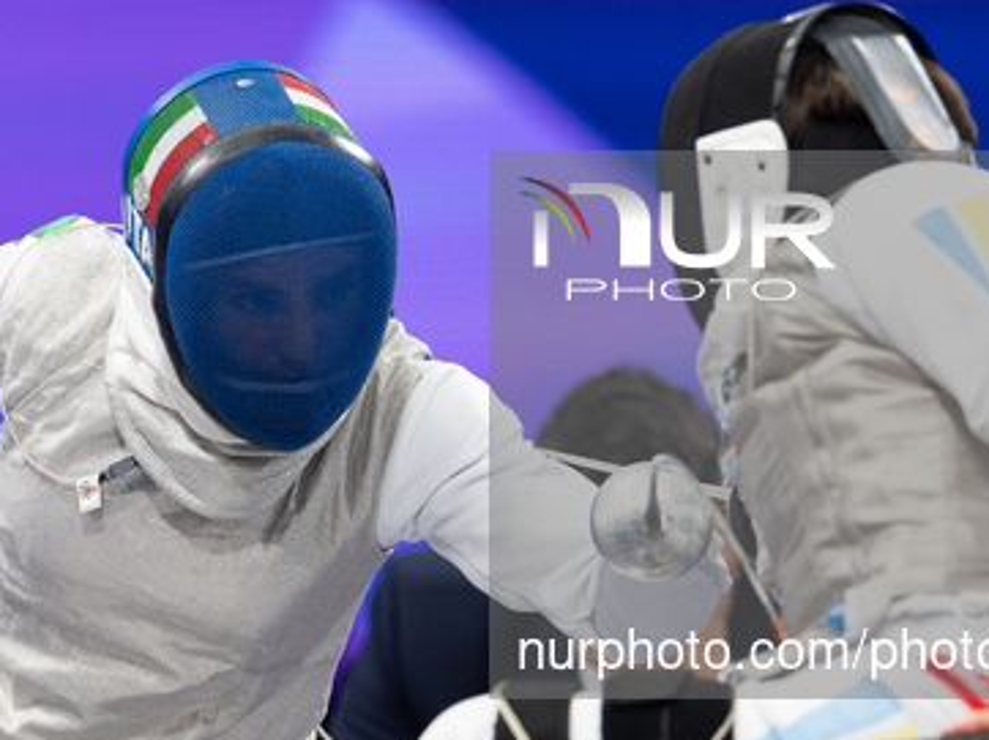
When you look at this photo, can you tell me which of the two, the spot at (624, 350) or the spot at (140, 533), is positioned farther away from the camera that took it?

The more distant is the spot at (140, 533).

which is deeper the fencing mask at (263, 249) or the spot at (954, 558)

The fencing mask at (263, 249) is further away.

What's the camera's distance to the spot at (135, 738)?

Around 2.33 m.

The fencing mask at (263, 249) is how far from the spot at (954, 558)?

The distance is about 0.68 m.

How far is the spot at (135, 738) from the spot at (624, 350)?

Close to 0.69 m.

